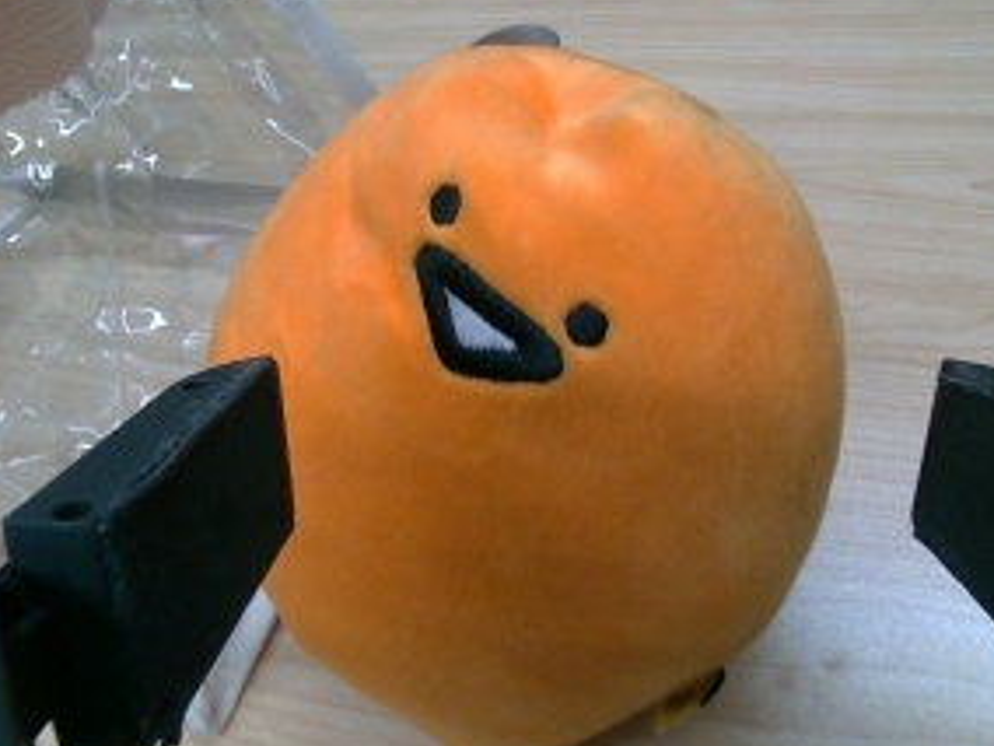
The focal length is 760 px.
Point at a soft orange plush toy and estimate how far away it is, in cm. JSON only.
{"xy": [533, 295], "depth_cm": 10.9}
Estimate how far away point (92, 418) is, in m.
0.276
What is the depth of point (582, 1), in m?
0.394
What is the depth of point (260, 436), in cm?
9.0
